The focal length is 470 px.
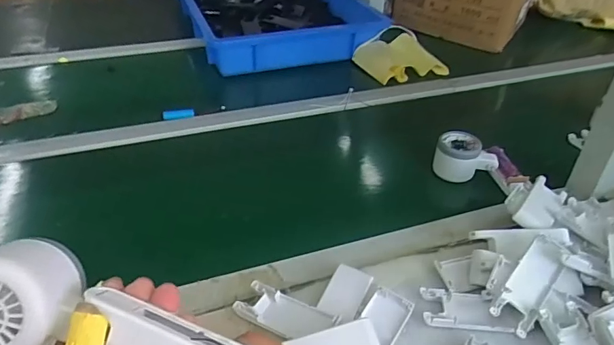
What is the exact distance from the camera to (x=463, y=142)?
64.3 centimetres

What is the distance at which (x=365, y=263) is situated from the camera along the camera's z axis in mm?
516

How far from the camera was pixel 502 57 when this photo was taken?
1106 mm

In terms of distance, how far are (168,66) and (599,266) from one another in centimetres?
80.0

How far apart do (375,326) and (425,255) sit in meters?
0.122

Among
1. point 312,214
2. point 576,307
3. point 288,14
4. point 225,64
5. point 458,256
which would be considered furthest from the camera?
point 288,14

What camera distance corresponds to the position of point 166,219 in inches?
29.64

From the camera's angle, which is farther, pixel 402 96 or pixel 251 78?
pixel 251 78

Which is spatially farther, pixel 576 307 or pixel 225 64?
pixel 225 64

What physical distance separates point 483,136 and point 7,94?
3.152 ft

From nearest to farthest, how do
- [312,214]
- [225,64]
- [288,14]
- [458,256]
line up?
[458,256]
[312,214]
[225,64]
[288,14]

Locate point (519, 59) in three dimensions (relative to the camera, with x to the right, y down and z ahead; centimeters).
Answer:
(51.0, -27.2, 111.8)

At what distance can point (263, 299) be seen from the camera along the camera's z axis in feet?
1.522

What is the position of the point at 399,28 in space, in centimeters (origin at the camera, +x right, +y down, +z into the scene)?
(19.0, -29.6, 96.0)

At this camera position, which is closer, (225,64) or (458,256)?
(458,256)

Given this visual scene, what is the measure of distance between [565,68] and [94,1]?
1281 millimetres

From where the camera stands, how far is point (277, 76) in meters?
0.957

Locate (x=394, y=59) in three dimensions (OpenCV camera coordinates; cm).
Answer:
(17.4, -22.5, 92.6)

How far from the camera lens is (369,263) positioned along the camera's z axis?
1.689 feet

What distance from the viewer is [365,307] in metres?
0.449

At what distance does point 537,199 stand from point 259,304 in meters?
0.334

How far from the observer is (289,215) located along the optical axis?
30.67 inches

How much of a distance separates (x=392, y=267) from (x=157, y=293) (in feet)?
0.999
